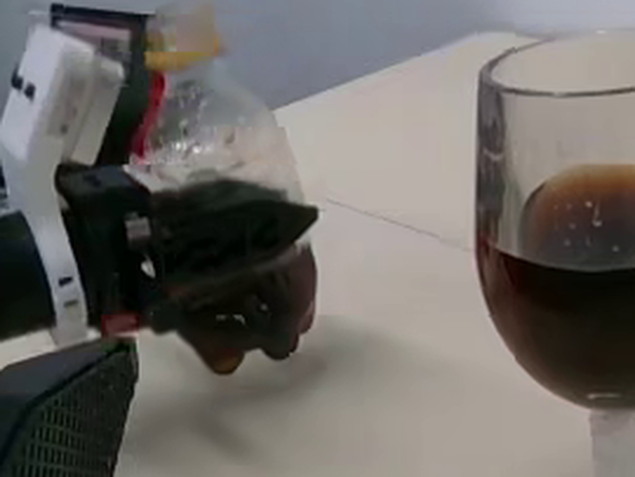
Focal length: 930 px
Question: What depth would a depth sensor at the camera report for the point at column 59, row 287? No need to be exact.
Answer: 14 inches

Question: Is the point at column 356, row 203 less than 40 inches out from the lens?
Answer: yes

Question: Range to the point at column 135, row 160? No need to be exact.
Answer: 15 inches

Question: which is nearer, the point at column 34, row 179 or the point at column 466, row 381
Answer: the point at column 34, row 179

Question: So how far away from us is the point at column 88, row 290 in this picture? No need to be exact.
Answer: 15 inches

